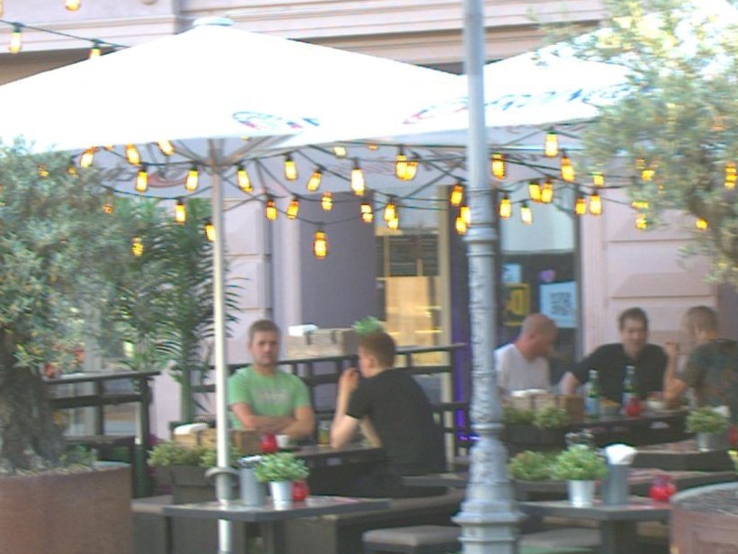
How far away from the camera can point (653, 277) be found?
69.2 ft

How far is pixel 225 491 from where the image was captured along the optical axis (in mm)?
15831

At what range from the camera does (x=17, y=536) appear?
13236mm

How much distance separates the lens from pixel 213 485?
15.9m

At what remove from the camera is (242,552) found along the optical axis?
15711mm

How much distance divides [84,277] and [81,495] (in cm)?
97

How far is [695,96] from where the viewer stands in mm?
9903

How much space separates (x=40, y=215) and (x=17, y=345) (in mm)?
581

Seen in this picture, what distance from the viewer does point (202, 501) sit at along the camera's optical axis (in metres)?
15.9

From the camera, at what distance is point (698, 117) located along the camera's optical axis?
9.79 metres

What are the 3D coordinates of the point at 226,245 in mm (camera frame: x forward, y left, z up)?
(18422, 852, 191)

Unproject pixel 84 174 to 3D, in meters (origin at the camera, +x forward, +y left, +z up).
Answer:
(13.25, 1.23, 0.44)

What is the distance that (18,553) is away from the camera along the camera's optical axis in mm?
13253

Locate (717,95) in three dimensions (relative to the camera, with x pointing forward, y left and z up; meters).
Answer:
(9.84, -1.10, 0.57)
